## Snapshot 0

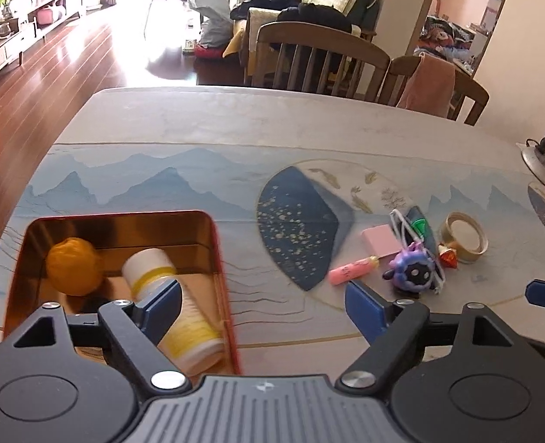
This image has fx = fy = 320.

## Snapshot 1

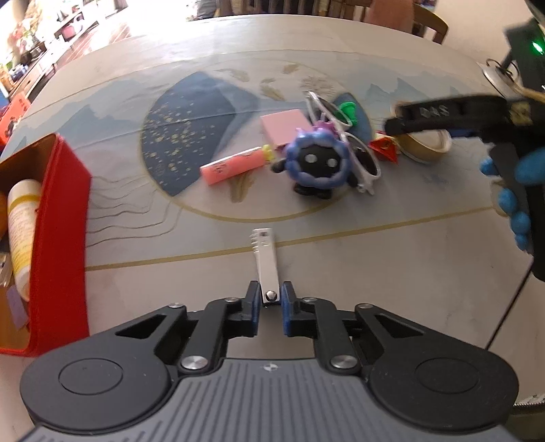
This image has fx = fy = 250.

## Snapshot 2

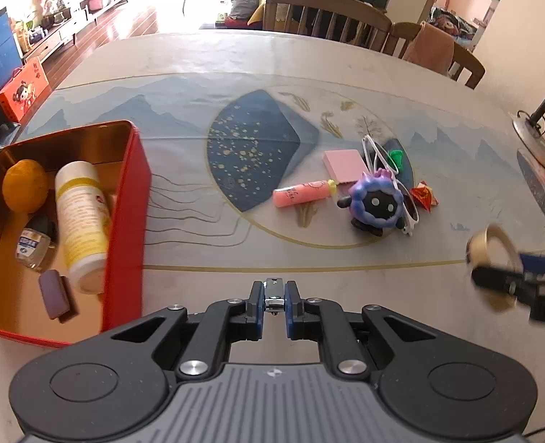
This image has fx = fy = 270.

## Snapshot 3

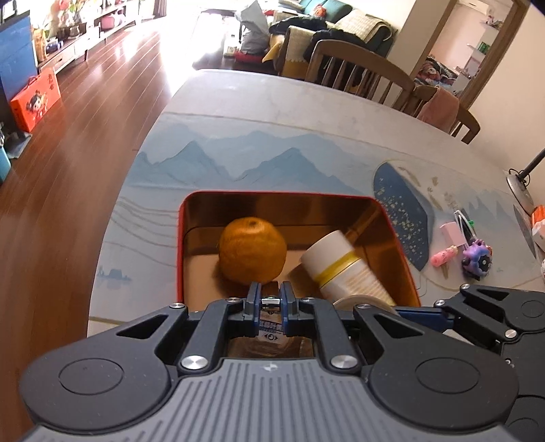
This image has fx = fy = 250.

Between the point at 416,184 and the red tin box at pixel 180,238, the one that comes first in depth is the red tin box at pixel 180,238.
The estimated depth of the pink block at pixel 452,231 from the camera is thirty-two centimetres.
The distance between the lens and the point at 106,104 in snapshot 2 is thirty centimetres.
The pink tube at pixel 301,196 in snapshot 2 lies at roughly twenty-four centimetres from the camera.
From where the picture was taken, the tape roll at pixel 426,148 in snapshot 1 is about twenty-one centimetres away.
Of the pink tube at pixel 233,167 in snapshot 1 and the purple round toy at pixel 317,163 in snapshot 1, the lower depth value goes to the purple round toy.
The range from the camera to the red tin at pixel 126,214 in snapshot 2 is seventeen centimetres.
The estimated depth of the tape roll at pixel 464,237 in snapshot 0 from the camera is forty centimetres.
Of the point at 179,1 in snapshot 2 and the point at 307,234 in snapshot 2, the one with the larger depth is the point at 179,1 in snapshot 2.
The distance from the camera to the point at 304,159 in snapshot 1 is seventeen centimetres.
